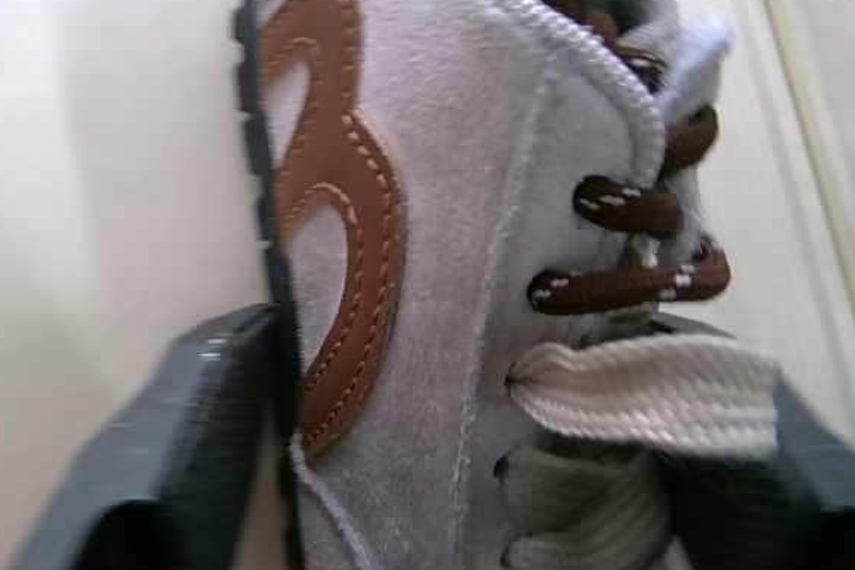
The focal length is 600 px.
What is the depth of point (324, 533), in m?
0.085
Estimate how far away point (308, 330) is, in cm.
9.2
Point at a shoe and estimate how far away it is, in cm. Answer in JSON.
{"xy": [480, 96], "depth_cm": 6.8}
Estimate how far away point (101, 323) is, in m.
0.091
